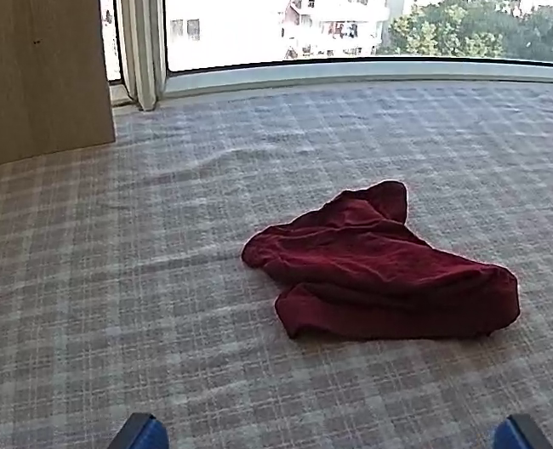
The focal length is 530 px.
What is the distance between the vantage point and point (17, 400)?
14.57 inches

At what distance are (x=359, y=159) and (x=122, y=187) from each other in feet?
0.934

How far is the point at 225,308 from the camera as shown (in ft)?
1.468

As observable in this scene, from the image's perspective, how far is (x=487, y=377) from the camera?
1.271 feet

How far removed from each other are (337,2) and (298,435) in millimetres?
656

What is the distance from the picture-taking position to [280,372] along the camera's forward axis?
0.396m

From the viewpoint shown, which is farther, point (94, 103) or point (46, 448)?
point (94, 103)

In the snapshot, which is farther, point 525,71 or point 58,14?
point 525,71

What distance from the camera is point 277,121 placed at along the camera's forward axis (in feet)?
2.319

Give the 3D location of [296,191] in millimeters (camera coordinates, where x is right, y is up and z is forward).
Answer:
(22, 36, 582)

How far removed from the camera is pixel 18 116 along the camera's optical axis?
2.033 feet

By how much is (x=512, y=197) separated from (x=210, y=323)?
0.388 meters

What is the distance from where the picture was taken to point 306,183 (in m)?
0.595

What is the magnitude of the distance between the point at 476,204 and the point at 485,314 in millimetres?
199

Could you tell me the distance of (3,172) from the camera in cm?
62.0

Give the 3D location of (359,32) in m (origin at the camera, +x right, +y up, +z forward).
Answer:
(0.129, 0.316, 0.812)

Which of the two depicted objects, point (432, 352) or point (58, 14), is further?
point (58, 14)

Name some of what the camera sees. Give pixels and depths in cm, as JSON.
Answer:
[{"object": "checked cloth", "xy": [412, 393], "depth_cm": 37.9}, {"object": "crumpled red garment", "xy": [377, 266], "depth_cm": 43.2}]
